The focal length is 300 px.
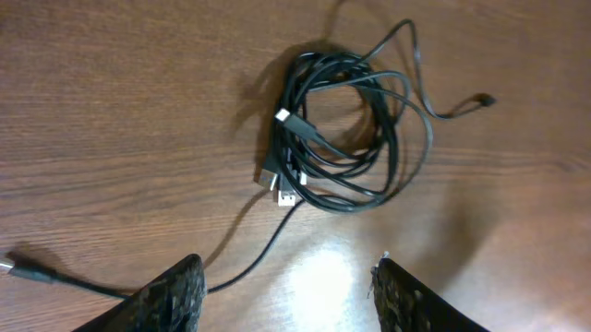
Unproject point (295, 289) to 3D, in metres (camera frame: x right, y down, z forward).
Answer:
(-0.001, 0.102, 0.250)

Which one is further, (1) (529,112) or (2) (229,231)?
(1) (529,112)

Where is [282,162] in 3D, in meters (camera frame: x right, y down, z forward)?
(-0.010, -0.003, 0.217)

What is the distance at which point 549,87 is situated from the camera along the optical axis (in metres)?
0.374

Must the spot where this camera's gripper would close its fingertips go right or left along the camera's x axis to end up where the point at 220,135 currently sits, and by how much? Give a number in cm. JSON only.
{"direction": "left", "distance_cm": 5.2}

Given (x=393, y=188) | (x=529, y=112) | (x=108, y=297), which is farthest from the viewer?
(x=529, y=112)

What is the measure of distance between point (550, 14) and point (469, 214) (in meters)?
0.260

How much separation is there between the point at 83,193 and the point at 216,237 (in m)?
0.087

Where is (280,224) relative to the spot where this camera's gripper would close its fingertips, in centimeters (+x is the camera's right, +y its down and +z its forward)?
(-1.2, 1.2, 14.1)

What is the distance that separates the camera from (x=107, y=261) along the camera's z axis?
0.187 meters

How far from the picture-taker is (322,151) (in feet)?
0.799

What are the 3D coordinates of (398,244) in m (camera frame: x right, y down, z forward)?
(0.100, 0.077, 0.295)

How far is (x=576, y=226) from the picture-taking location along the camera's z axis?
453 mm

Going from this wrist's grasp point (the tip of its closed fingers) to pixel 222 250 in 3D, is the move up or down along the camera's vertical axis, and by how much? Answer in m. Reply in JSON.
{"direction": "down", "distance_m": 0.027}

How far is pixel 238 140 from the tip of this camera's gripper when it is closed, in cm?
13.5

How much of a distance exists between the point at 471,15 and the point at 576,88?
9.18 inches

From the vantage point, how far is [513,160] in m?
0.361

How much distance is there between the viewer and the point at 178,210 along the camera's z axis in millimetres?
202

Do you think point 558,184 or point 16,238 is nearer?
point 16,238

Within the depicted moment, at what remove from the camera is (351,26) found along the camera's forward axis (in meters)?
0.240

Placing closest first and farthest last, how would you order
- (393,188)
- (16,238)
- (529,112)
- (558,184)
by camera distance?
(16,238)
(393,188)
(529,112)
(558,184)

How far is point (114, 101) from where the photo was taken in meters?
0.178

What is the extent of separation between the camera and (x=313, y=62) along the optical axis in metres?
0.222

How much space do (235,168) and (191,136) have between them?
1.47 inches

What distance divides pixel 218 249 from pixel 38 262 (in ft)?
0.340

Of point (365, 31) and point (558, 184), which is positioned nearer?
point (365, 31)

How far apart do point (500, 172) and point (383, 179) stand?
180mm
